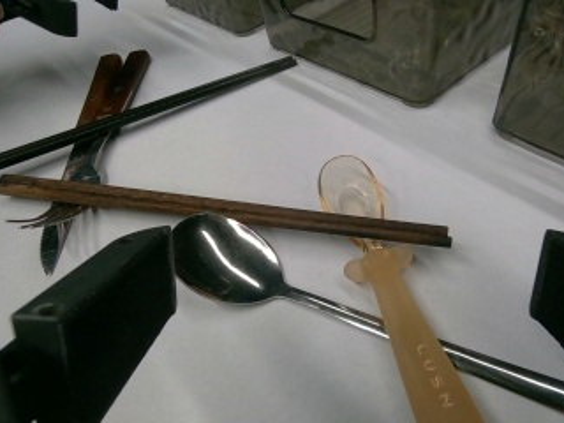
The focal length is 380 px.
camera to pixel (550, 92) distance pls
Around 15.3 centimetres.
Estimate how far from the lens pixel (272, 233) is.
Around 17.7 centimetres.
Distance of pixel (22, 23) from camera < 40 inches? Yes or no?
Yes.
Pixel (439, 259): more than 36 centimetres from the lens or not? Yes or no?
No.
